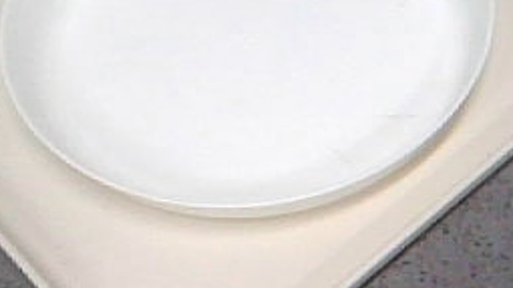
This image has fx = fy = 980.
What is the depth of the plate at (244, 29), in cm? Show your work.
Actual size: about 18.2 cm
Edge pixels: (1, 30), (491, 30)
Size in the image = 491 - 1 = 490 px
Distance = focal length * actual size / size in the image = 980 * 18.2 / 490 = 36.4 cm
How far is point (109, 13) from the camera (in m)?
0.40
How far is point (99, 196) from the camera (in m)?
0.35
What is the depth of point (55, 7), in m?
0.39
